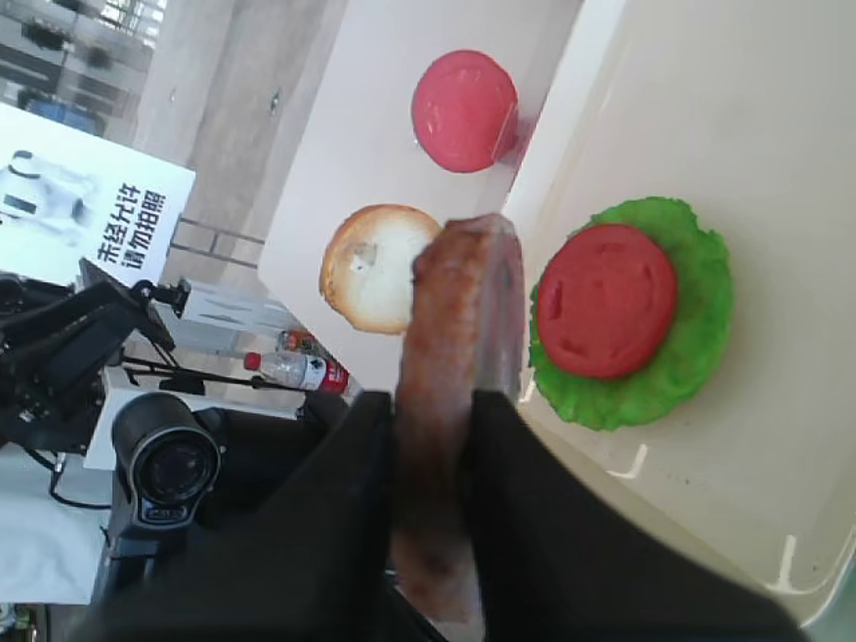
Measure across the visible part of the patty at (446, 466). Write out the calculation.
Actual size: about 7.5 cm
Endpoints: (425, 614), (482, 215)
Apparent size = sqrt((482 - 425)^2 + (614 - 215)^2) = 403 px
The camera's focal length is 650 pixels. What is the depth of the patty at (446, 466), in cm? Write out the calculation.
Distance = focal length * actual size / apparent size = 650 * 7.5 / 403 = 12.1 cm
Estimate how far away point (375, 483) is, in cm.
9.4
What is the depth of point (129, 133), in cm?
449.4
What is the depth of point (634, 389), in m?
0.308
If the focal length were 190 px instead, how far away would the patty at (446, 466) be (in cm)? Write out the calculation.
Distance = focal length * actual size / apparent size = 190 * 7.5 / 403 = 3.5 cm
